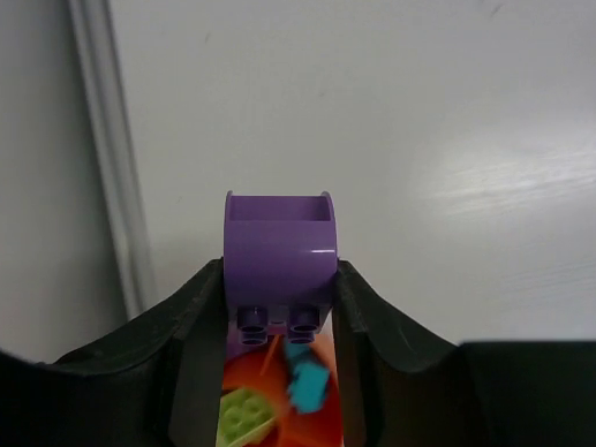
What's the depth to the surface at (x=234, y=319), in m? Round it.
about 0.14 meters

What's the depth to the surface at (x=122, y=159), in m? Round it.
about 0.44 meters

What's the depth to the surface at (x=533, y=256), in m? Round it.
about 0.40 meters

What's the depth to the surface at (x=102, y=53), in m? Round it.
about 0.45 meters

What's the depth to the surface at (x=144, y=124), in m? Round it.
about 0.43 meters

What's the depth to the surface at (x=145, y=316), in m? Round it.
about 0.10 meters

